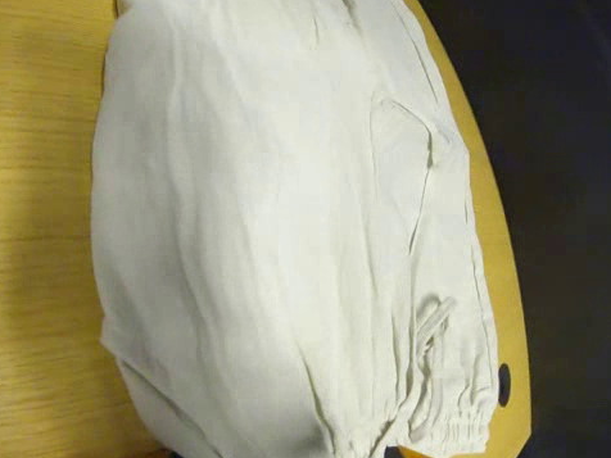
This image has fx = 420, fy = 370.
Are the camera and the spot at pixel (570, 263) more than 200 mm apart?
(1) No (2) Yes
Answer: 2
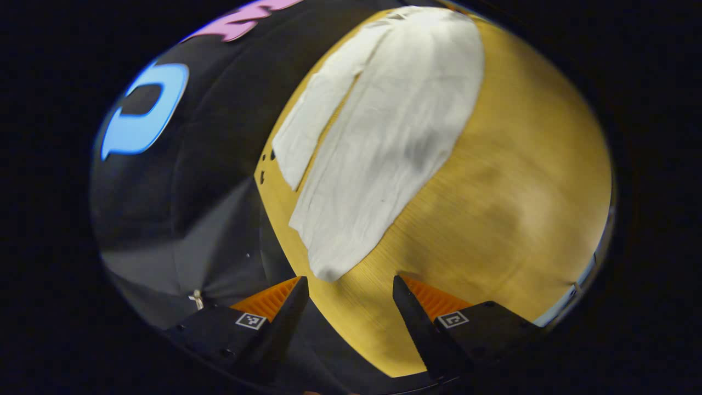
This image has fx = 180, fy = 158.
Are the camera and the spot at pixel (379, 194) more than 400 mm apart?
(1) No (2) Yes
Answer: 1
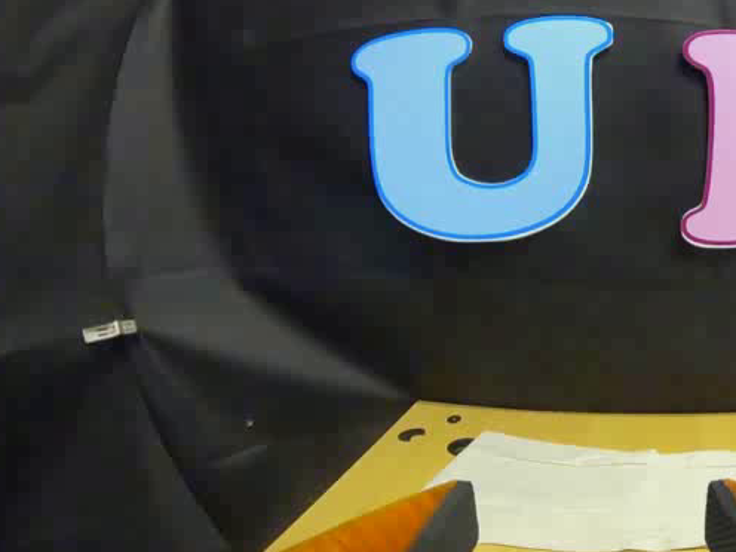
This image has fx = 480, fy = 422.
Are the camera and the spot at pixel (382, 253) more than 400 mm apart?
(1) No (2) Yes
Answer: 2
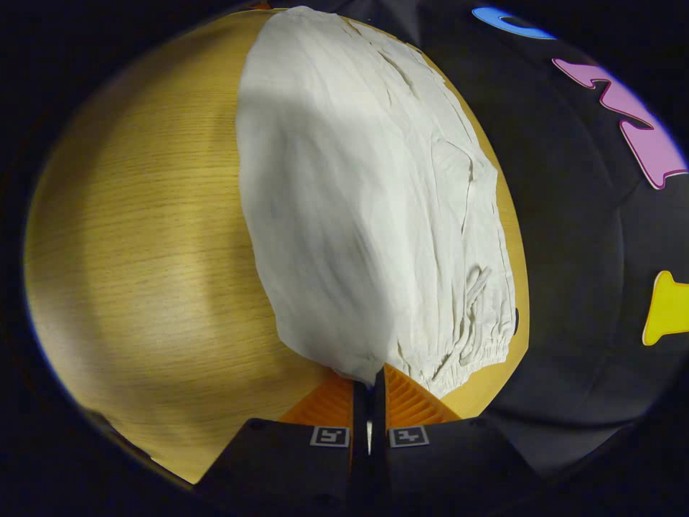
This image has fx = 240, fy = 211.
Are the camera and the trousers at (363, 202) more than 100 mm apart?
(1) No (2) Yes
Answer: 2
